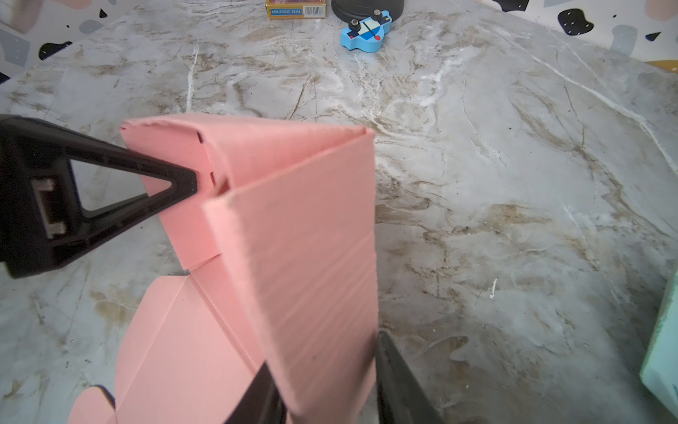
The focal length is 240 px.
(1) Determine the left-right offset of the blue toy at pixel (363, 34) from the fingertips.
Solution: I'd say 4.6 cm to the right.
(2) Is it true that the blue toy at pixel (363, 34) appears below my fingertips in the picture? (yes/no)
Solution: No.
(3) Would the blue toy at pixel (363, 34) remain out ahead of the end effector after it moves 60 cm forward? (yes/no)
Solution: No
